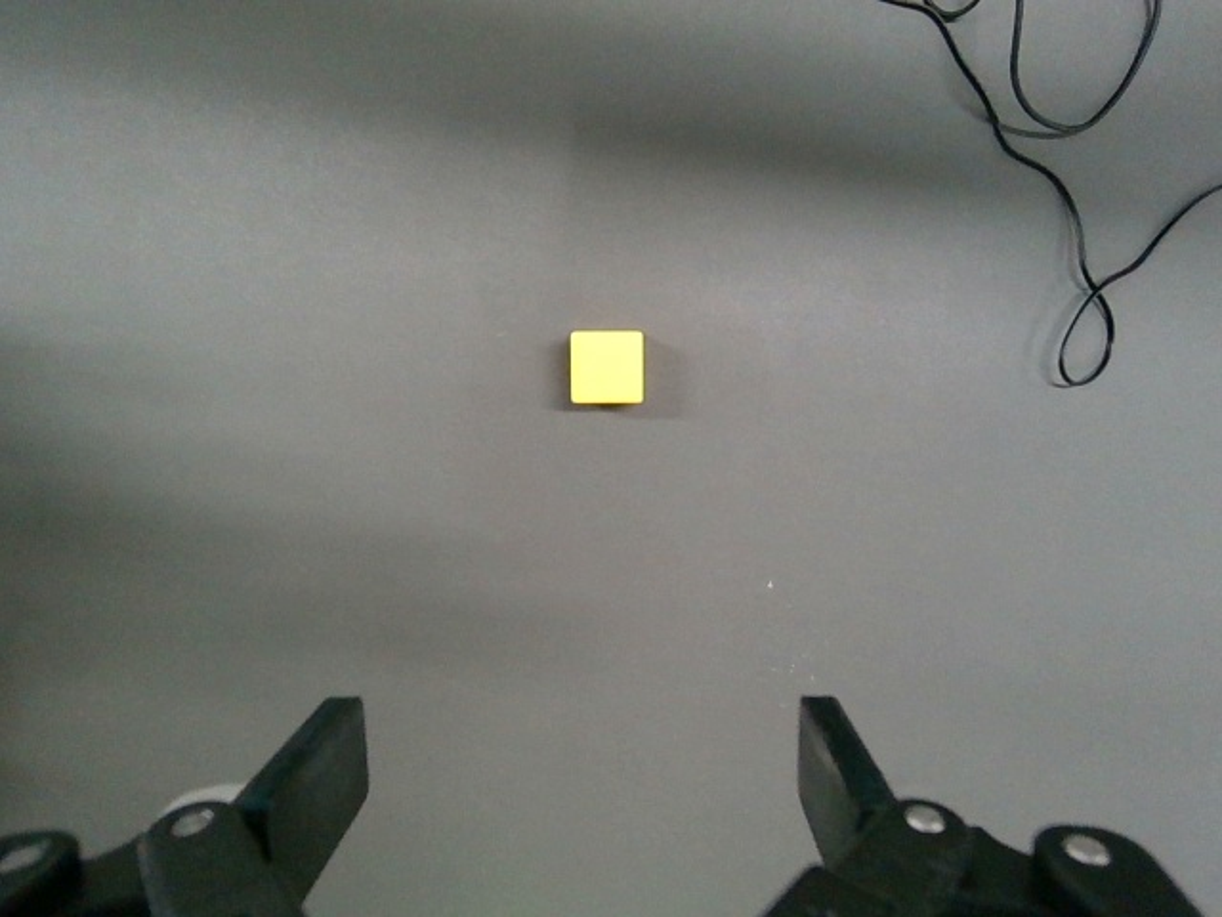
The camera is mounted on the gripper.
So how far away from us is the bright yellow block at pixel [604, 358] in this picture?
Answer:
about 51.9 cm
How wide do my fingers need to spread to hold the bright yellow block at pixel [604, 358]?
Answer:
about 5.0 cm
